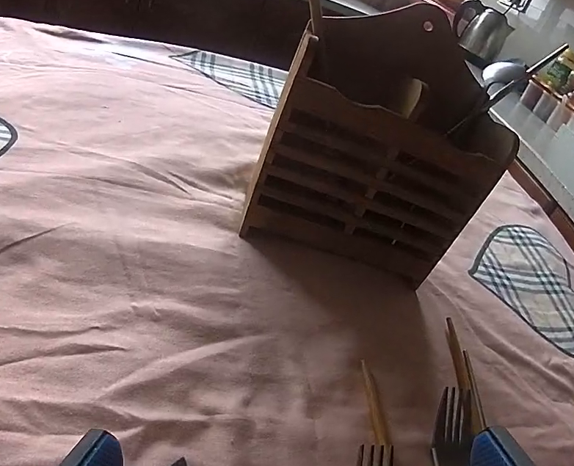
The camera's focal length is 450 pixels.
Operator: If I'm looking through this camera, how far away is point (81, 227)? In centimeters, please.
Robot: 24.9cm
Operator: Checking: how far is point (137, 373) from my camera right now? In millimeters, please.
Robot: 191mm
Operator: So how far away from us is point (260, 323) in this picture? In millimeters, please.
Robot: 245mm
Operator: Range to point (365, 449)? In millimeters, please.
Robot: 203mm
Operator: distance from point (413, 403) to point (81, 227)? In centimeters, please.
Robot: 21.9cm
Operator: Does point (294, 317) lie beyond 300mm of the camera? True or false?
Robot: False
